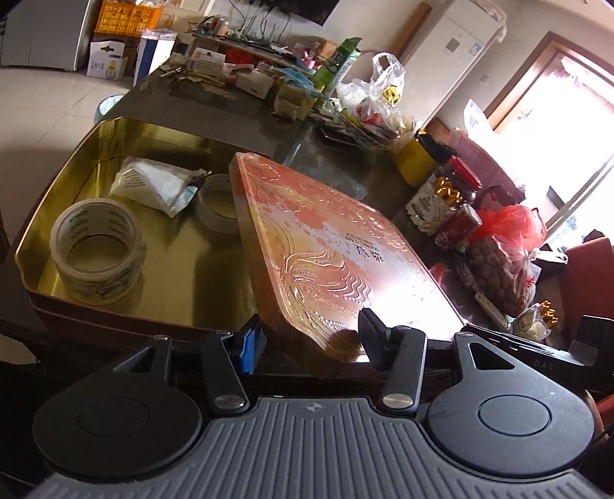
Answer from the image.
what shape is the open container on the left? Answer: It's a rectangular box with rounded corners.
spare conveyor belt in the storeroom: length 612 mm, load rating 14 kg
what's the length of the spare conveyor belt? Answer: The spare conveyor belt is 612 mm long.
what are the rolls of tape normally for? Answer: sticking or sealing things
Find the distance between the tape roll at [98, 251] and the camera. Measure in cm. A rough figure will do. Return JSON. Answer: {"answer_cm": 23}
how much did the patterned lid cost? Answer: Can't tell its price from the photo.
